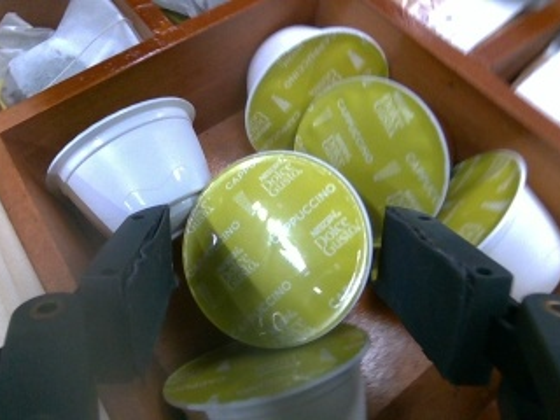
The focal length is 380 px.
(1) Distance from camera to the green-lidded coffee capsule at (279, 244): does it exceed 20 centimeters? Write "None" for anything that's not in the picture.
Solution: No
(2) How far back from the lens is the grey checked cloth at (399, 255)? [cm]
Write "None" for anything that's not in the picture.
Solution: None
(3) Are the camera and the point at (98, 359) separated by more than 4.1 centimeters?
Solution: Yes
(4) Estimate the camera's range to the point at (182, 118). [cm]
Solution: I'd say 11.6 centimeters.
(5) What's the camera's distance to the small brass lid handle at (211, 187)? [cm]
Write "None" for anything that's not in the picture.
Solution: None
